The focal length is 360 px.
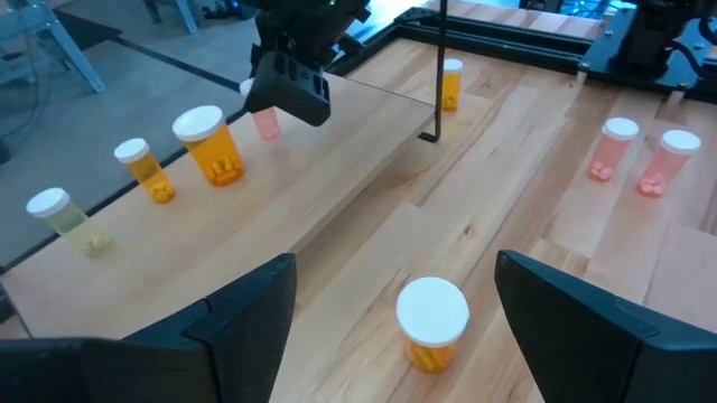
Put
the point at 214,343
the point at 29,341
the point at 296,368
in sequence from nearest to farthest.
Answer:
the point at 29,341 < the point at 214,343 < the point at 296,368

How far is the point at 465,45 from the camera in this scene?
0.579 meters

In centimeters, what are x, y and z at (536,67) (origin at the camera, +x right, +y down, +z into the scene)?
(25.4, -20.1, 52.7)

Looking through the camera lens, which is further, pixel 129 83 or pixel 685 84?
pixel 129 83

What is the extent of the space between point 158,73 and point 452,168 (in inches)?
114.52

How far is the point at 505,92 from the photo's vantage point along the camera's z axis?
492 millimetres

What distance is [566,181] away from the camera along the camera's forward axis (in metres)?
0.373

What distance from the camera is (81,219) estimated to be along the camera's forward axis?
30.4 centimetres

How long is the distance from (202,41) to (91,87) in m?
0.888

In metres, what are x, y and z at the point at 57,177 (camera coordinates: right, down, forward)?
(-1.638, -0.148, 1.929)

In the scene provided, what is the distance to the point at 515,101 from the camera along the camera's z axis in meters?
0.478

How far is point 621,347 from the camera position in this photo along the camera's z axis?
0.198 ft

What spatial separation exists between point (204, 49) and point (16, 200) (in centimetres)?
165.6

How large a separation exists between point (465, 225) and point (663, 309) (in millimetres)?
163

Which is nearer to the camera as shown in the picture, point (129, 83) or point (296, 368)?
point (296, 368)

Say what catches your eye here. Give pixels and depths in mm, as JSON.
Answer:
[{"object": "small orange bottle", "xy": [143, 168], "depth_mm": 324}, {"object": "white cap", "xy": [434, 326], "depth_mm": 221}, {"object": "pale yellow bottle", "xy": [62, 216], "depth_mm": 286}, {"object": "light wooden shelf", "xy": [348, 139], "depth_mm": 388}]

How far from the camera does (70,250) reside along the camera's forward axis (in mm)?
324

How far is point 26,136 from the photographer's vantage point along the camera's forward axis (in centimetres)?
224.1
